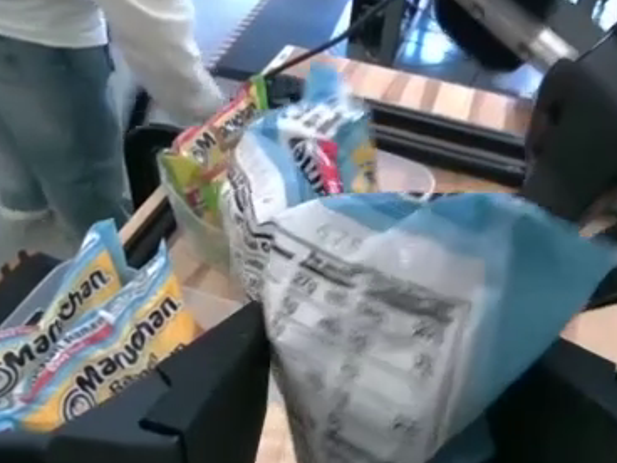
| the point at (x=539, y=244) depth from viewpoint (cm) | 7.1 |
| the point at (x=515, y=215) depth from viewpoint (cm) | 7.2 |
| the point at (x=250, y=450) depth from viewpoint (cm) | 8.8 |
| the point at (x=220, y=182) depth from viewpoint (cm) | 42.5 |
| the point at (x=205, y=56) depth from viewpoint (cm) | 237.4 |
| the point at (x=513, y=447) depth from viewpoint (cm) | 8.4 |
